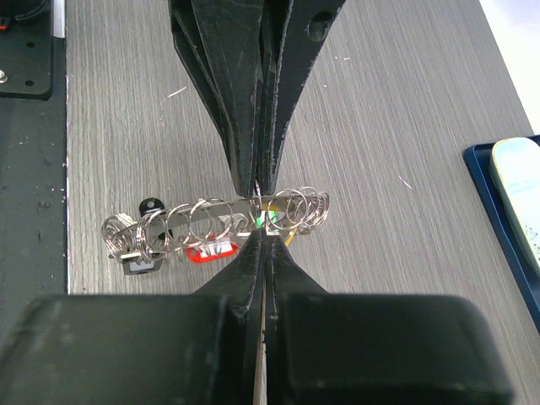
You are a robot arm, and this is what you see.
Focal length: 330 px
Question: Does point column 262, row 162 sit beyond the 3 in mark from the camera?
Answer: Yes

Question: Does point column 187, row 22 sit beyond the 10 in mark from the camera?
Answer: No

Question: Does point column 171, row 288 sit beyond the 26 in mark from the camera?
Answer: No

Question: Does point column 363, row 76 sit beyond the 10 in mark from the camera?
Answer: Yes

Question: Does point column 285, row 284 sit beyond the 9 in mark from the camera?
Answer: No

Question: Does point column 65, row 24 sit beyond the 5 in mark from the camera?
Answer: Yes

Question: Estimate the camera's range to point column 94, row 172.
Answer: Approximately 11.3 in

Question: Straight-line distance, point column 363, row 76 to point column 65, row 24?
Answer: Approximately 13.8 in

